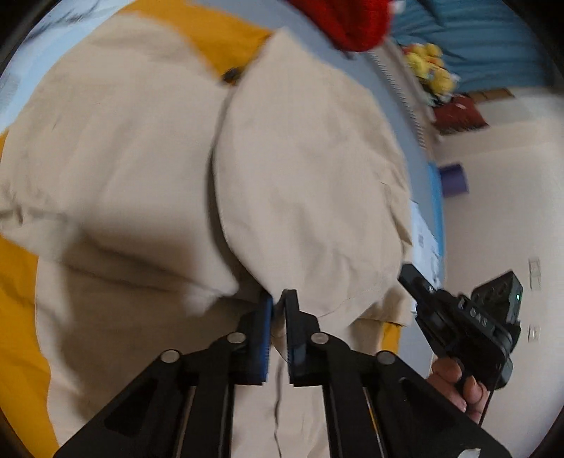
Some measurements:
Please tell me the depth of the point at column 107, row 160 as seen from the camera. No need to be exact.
The point at column 107, row 160 appears at a camera distance of 9 centimetres.
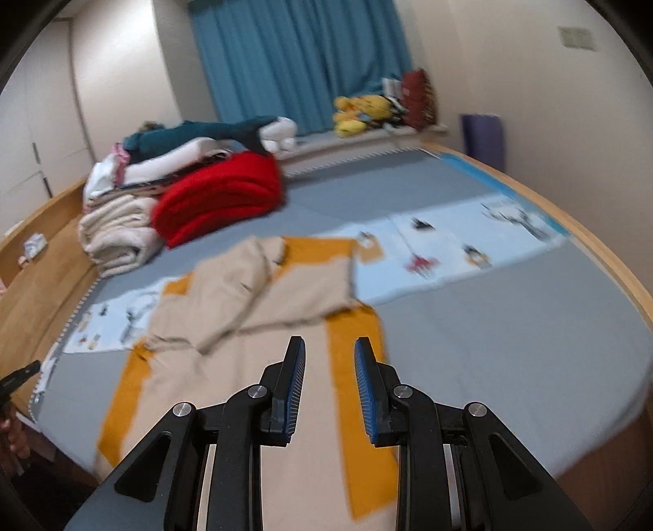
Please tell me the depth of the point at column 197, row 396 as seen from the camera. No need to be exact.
The point at column 197, row 396 appears at a camera distance of 36 centimetres.
